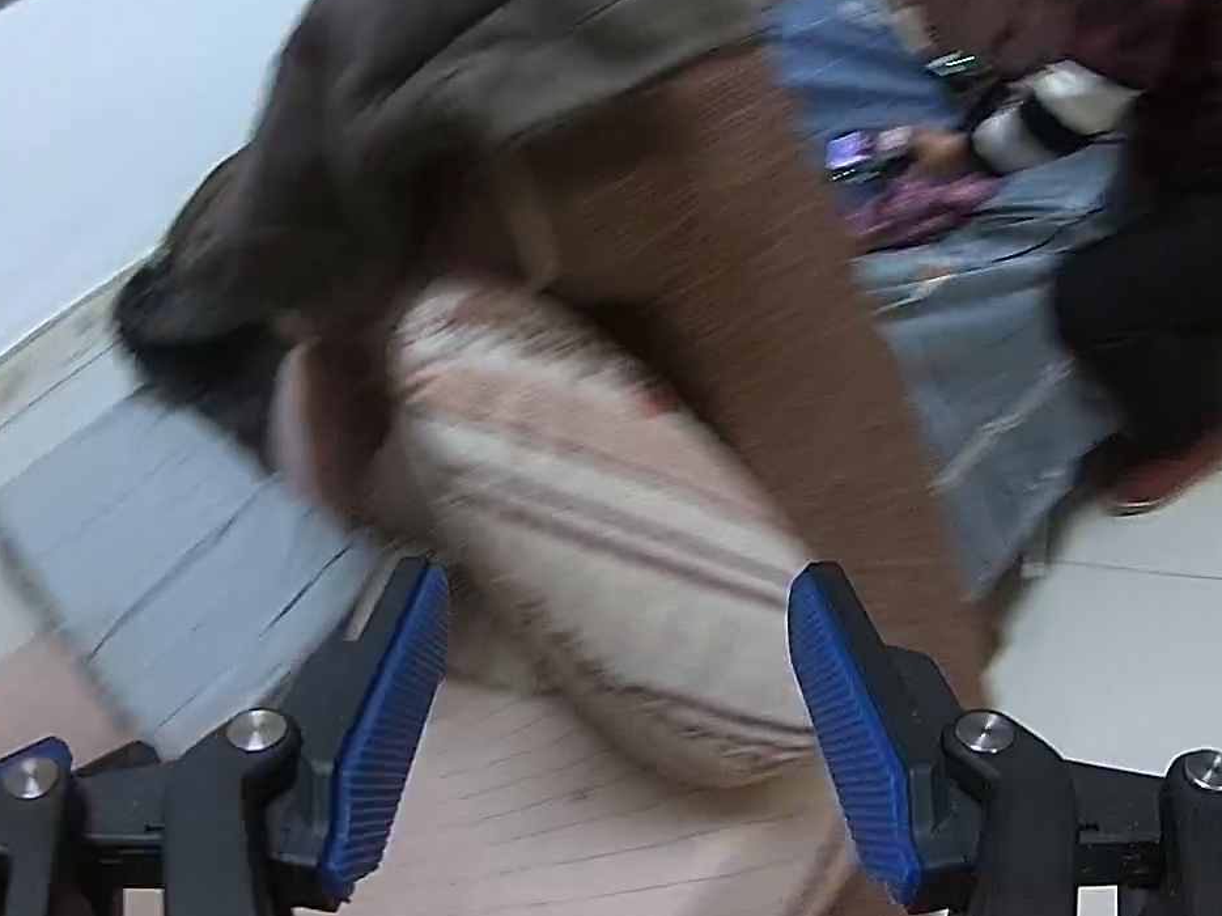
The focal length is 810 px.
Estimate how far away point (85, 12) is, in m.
1.097
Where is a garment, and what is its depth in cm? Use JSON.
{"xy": [1142, 304], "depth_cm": 96.6}
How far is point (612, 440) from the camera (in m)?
0.424
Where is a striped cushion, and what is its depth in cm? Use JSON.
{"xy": [590, 510], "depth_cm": 41.4}
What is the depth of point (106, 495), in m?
0.951
